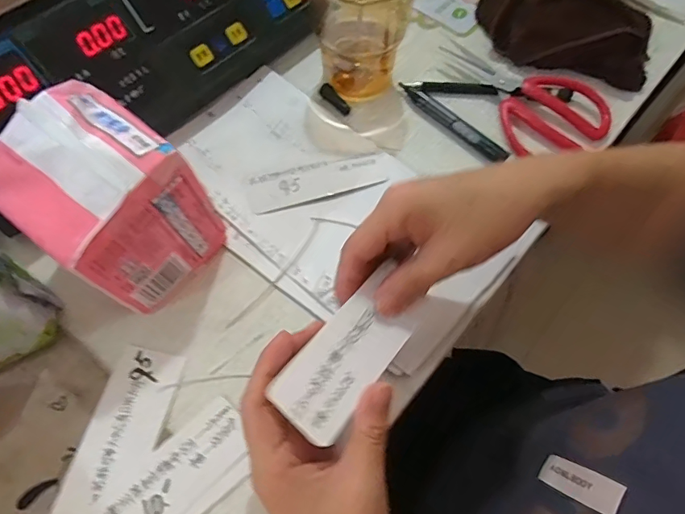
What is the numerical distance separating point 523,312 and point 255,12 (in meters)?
1.035

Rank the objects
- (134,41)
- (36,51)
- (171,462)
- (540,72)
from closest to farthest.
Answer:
(171,462) < (36,51) < (134,41) < (540,72)

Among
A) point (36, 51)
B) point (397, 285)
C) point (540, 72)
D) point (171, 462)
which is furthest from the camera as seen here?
point (540, 72)

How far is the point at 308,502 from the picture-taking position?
0.235m

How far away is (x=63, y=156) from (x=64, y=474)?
0.622ft

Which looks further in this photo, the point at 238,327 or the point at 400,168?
the point at 400,168

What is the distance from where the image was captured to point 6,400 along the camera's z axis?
30.9 cm

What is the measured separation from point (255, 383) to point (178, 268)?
12.2 centimetres

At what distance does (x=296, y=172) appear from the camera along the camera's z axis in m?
0.393

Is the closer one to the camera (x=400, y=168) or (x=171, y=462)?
(x=171, y=462)

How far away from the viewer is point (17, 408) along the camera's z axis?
0.308 m

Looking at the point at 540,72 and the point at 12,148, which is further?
the point at 540,72

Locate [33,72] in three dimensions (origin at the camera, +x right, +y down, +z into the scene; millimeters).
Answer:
(-215, -128, 333)

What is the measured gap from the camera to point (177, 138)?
406 millimetres

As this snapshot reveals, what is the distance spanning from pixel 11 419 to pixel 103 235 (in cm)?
14.6

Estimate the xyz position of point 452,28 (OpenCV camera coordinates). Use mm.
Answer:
(112, -232, 486)

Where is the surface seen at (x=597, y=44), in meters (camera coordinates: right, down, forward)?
(0.230, -0.192, 0.433)

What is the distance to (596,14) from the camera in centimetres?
42.4

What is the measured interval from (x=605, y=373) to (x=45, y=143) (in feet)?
4.743

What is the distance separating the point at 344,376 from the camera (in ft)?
0.845

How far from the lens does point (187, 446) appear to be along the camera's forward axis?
29.9 centimetres

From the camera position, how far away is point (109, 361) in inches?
12.74

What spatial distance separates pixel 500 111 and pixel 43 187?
358mm
